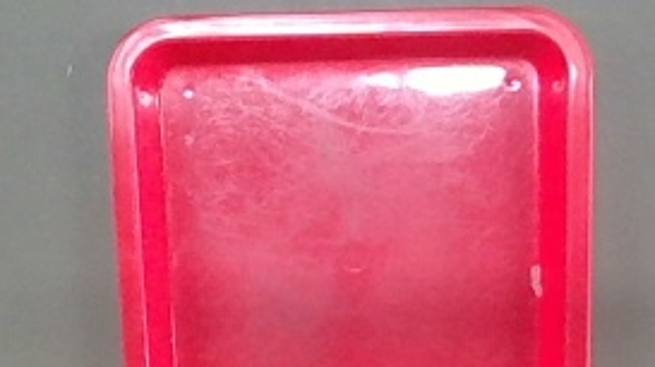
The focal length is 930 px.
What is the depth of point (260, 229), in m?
0.548
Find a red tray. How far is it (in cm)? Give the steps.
Location: (353, 190)
Opposite edges: (122, 304), (588, 296)
Apparent size = √((588 − 122)² + (304 − 296)²) = 466 px
True size ≈ 26.5 cm
Depth = focal length × true size ÷ apparent size = 930 × 26.5 ÷ 466 = 52.9 cm
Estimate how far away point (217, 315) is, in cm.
55.7
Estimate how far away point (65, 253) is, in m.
0.553
